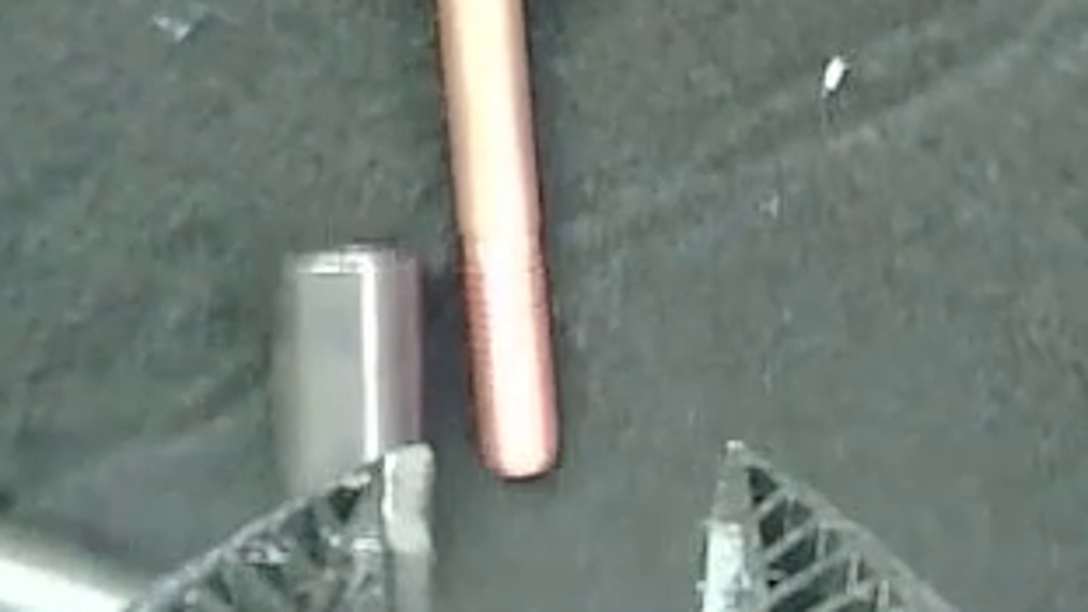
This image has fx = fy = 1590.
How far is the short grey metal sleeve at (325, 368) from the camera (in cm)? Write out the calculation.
Real size ~ 1.6 cm
Opposite edges: (274, 368), (421, 368)
Size in pixels = 421 - 274 = 147 px
Distance from the camera = focal length * real size / size in pixels = 1590 * 1.6 / 147 = 17.3 cm
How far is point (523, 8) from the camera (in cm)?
18.4
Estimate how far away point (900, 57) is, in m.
0.18
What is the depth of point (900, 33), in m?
0.18
